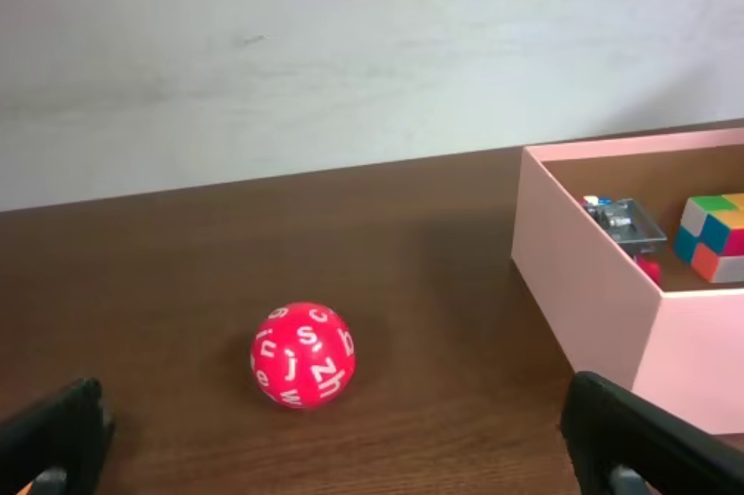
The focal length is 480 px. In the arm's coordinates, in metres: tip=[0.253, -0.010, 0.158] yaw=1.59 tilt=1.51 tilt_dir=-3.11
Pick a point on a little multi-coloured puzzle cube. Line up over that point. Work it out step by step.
Little multi-coloured puzzle cube: at (737, 237)
Where the gripper would land: below the image
Offset right in the image ~ 0.275 m
Offset up in the image ~ 0.230 m
Image right, in the arm's axes = (cos(yaw), sin(yaw)) = (cos(1.59), sin(1.59)) = (-0.019, 1.000)
Image up, in the arm's axes = (-sin(yaw), cos(yaw)) = (-1.000, -0.019)
Move = offset right * image right + offset up * image up = 0.275 * (-0.019, 1.000) + 0.230 * (-1.000, -0.019) = (-0.235, 0.271) m
Goal = tip + move = (0.253, -0.010) + (-0.235, 0.271) = (0.018, 0.261) m
Length of the move = sqrt((-0.235)**2 + 0.271**2) = 0.359 m
Lined up already (within 0.02 m)? 0.359 >= 0.02, so no
